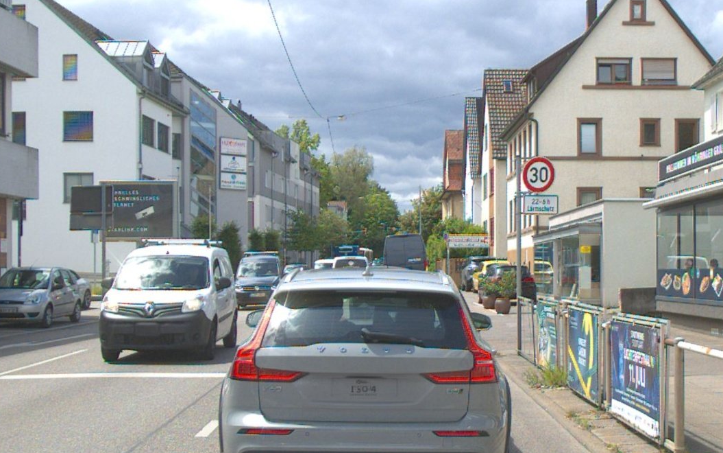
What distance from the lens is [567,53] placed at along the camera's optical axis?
51.5 metres

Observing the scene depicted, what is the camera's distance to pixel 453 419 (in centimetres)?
619

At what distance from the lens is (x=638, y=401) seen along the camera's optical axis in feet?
32.1

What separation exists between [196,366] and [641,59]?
35.7 metres

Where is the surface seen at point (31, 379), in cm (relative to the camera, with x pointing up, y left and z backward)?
(-196, 442, -1503)

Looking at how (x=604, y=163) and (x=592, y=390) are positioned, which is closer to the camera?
(x=592, y=390)

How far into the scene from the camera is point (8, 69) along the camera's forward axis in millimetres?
34280

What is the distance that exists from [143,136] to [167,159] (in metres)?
5.17

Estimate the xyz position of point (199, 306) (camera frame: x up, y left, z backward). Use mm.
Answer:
(-1253, 2652, -18311)

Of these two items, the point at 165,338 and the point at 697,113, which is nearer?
the point at 165,338

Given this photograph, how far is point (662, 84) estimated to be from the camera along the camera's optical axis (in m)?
47.8

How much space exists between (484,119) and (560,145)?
22571mm

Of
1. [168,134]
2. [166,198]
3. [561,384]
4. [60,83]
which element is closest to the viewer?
[561,384]

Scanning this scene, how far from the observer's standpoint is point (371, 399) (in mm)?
6171

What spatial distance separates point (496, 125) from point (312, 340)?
5920 cm

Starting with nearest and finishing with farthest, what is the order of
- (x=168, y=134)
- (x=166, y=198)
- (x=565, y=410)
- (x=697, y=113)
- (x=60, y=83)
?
(x=565, y=410), (x=697, y=113), (x=166, y=198), (x=60, y=83), (x=168, y=134)

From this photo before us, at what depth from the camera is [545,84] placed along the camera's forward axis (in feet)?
169

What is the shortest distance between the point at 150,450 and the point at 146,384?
5.19 meters

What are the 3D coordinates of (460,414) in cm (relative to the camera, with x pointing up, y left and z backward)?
(-101, -56, -622)

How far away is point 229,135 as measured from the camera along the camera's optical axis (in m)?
73.1

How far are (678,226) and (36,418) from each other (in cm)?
2482

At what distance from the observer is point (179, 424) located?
414 inches
